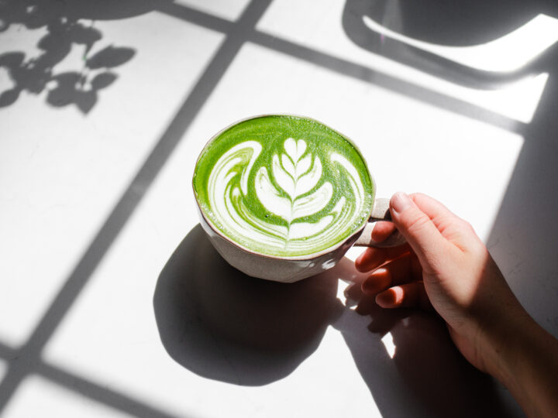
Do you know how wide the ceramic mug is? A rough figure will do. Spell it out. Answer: One hundred fourteen millimetres
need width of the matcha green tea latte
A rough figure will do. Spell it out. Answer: One hundred twelve millimetres
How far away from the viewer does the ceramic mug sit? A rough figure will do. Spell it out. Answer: Four hundred sixty-one millimetres
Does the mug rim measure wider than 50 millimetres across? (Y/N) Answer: Y
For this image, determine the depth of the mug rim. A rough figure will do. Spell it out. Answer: Four hundred fifty-seven millimetres
